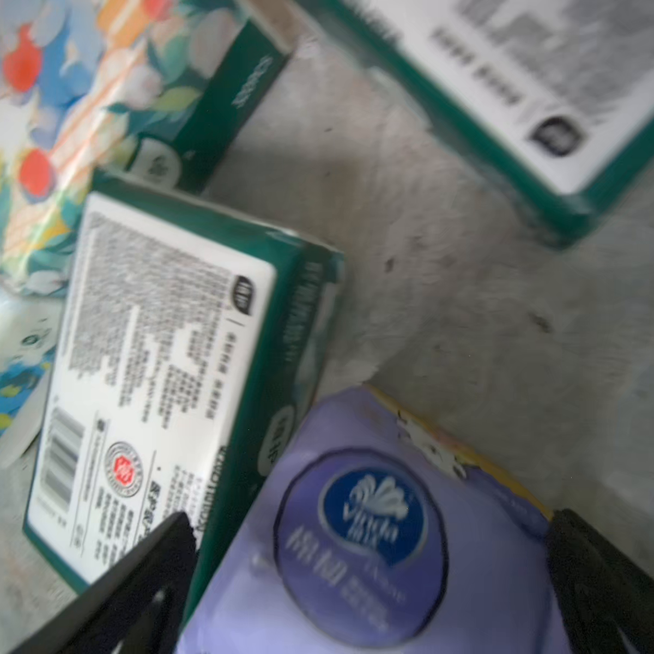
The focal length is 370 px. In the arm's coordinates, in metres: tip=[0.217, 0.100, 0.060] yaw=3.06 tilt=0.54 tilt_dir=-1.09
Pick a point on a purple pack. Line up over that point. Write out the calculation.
Purple pack: at (368, 538)
Going straight down, the gripper lands at: (364, 532)
Offset right in the image: about 0.002 m
Offset up in the image: about 0.000 m
Image right, in the arm's axes = (cos(yaw), sin(yaw)) = (cos(3.06), sin(3.06)) = (-0.997, 0.082)
Image up, in the arm's axes = (-sin(yaw), cos(yaw)) = (-0.082, -0.997)
Move = offset right * image right + offset up * image up = 0.002 * (-0.997, 0.082) + 0.000 * (-0.082, -0.997) = (-0.002, 0.000) m
Target = tip + move = (0.217, 0.100) + (-0.002, 0.000) = (0.215, 0.100) m
Distance to move = sqrt((-0.002)^2 + 0.000^2) = 0.002 m
Already lined up (within 0.02 m)? 0.002 < 0.02, so yes
